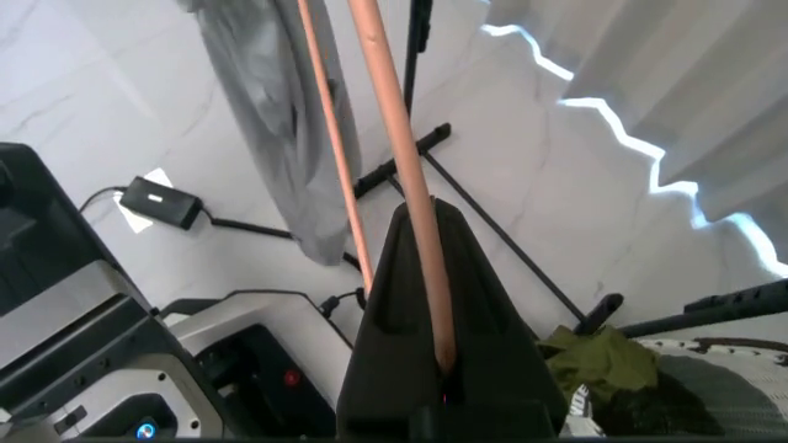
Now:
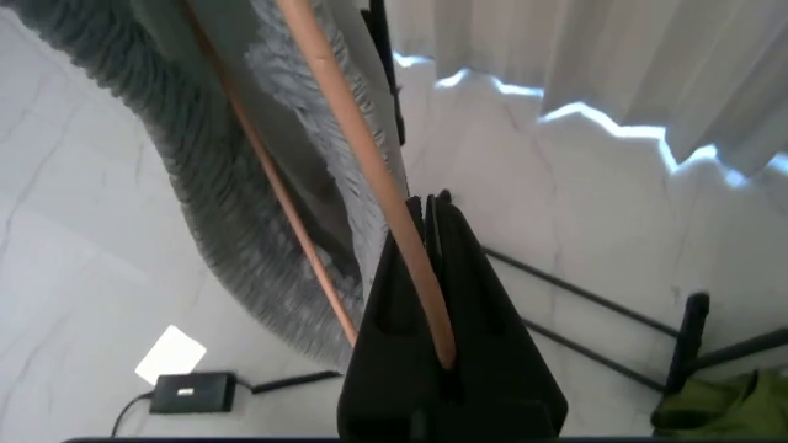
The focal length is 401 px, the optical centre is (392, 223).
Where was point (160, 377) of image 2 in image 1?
[137, 178]
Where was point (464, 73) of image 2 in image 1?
[514, 29]
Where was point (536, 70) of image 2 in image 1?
[574, 54]
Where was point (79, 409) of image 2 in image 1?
[59, 177]
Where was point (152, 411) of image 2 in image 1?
[121, 202]
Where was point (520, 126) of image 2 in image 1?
[541, 96]
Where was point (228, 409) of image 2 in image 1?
[186, 227]
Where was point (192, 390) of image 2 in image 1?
[161, 199]
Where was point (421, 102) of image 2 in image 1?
[464, 38]
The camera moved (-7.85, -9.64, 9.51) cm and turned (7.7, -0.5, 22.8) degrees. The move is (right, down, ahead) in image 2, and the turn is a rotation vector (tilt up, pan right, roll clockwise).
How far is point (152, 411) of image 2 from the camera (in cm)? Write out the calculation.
In image 1: (121, 202)
Lens distortion: small
Corrected for the turn = (121, 202) rotated by (-7.7, 0.5, -22.8) degrees = (145, 362)
Parallax in y = 362 - 411 = -49 px
Pixels from centre = 362 - 223 = 139 px
Depth = (focal length * move down - pixels from centre * move ahead) / parallax = (401 * (-9.64) - 139 * 9.51) / (-49) = (-3865.64 - 1321.89) / (-49) = -5187.53 / (-49) = 105.9 cm
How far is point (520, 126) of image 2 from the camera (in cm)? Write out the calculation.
In image 1: (541, 96)
Lens distortion: small
Corrected for the turn = (541, 96) rotated by (-7.7, 0.5, -22.8) degrees = (490, 106)
Parallax in x = 490 - 520 = -30 px
Pixels from centre = 490 - 392 = 98 px
Depth = (focal length * move right - pixels from centre * move ahead) / parallax = (401 * (-7.85) - 98 * 9.51) / (-30) = (-3147.85 - 931.98) / (-30) = -4079.83 / (-30) = 136.0 cm
